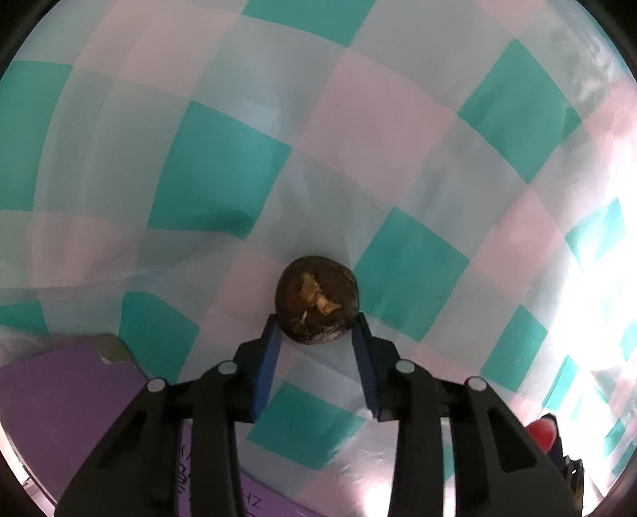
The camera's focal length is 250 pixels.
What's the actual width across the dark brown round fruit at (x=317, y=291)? 3.7 cm
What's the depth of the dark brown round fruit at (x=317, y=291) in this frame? 10.3 cm
